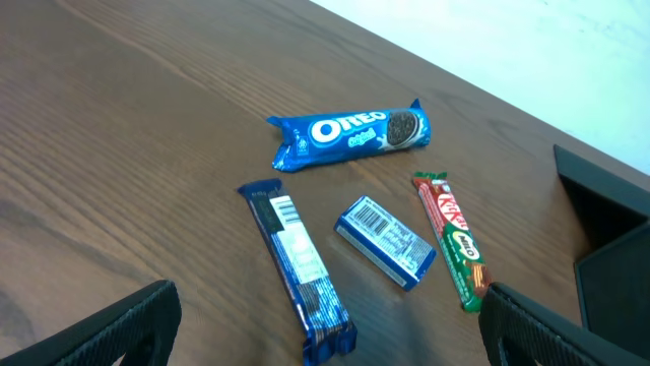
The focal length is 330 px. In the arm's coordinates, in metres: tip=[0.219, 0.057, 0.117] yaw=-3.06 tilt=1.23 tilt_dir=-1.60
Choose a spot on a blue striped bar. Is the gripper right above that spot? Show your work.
Blue striped bar: at (298, 267)
Spot straight below the gripper: below the picture
Error right in the picture: about 0.014 m
Error up in the picture: about 0.071 m
Picture right, in the arm's axes = (cos(yaw), sin(yaw)) = (cos(-3.06), sin(-3.06)) = (-0.997, -0.082)
Picture up, in the arm's axes = (-sin(yaw), cos(yaw)) = (0.082, -0.997)
Move = error right * picture right + error up * picture up = 0.014 * (-0.997, -0.082) + 0.071 * (0.082, -0.997) = (-0.008, -0.072) m
New position = tip + move = (0.219, 0.057) + (-0.008, -0.072) = (0.211, -0.015) m
Distance to move = sqrt((-0.008)^2 + (-0.072)^2) = 0.072 m
Lined up (within 0.02 m)? 0.072 >= 0.02, so no
